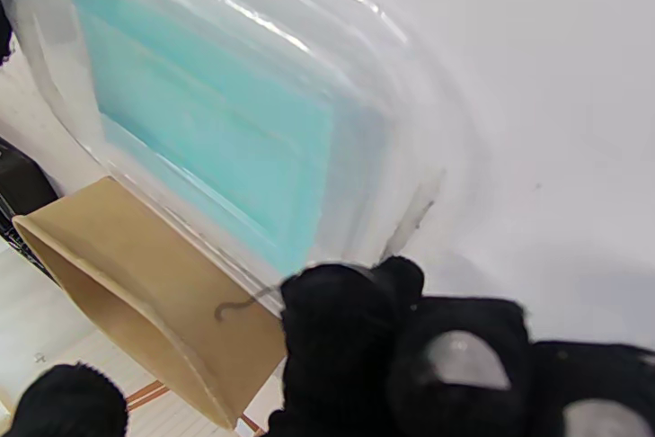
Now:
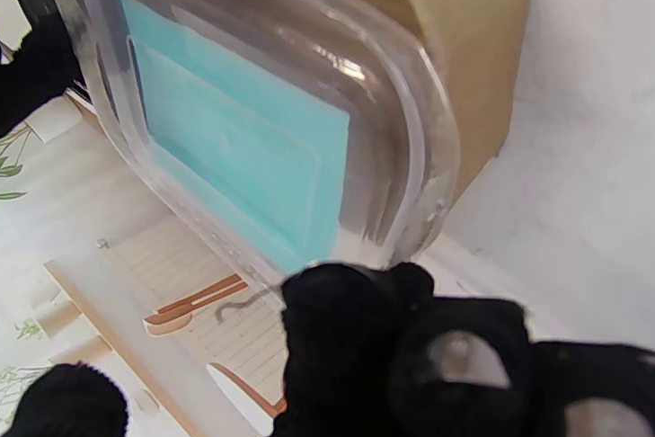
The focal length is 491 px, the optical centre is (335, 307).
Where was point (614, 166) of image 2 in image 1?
hidden
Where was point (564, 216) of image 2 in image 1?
hidden
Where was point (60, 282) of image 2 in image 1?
out of view
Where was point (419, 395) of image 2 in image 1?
on the gripper
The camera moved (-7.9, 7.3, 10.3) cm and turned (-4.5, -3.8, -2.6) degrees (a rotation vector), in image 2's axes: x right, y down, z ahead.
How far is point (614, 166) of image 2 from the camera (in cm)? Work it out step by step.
Same point in image 1: hidden, so can't triangulate
Estimated depth ≈ 17.2 cm
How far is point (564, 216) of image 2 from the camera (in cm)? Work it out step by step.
Same point in image 1: hidden, so can't triangulate
Estimated depth ≈ 20.0 cm
